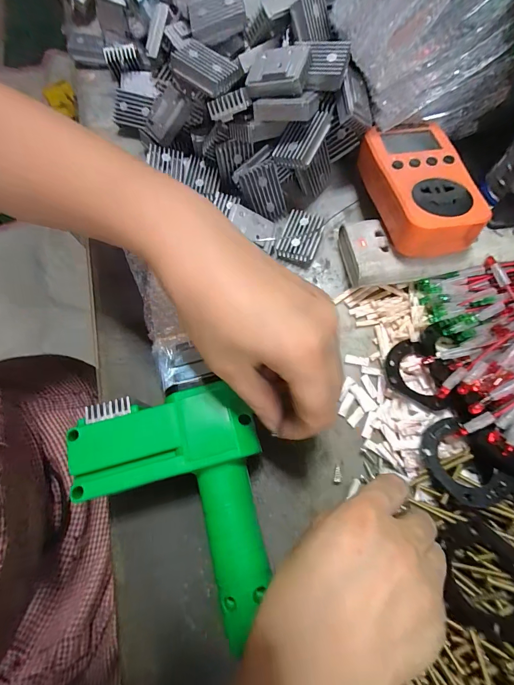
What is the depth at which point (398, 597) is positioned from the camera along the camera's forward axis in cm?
14.8

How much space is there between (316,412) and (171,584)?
177 millimetres

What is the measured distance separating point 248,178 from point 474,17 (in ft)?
0.620

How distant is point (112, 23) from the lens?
339 millimetres

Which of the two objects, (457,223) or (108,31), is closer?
(457,223)

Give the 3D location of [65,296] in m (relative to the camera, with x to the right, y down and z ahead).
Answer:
(-0.682, -0.164, 1.132)

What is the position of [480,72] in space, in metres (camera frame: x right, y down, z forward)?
(0.177, -0.215, 0.252)

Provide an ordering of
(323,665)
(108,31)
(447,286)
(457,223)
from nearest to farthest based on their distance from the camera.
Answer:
(323,665)
(457,223)
(447,286)
(108,31)

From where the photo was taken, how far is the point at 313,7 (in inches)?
9.63

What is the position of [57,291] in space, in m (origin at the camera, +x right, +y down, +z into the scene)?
(-0.709, -0.180, 1.127)

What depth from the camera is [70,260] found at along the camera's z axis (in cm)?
112.2

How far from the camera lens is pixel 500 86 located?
0.271m

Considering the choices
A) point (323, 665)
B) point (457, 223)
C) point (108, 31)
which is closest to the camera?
point (323, 665)

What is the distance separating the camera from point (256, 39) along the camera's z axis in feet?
0.835

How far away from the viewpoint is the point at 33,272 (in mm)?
1112

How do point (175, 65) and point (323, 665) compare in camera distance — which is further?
point (175, 65)

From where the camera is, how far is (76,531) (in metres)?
0.303

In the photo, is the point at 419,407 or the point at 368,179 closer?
the point at 419,407

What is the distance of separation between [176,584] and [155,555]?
0.080ft

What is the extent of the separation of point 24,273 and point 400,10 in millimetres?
1276

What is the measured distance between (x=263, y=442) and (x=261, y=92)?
269 mm

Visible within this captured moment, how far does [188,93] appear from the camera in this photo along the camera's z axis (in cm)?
26.8

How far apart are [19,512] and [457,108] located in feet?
1.611
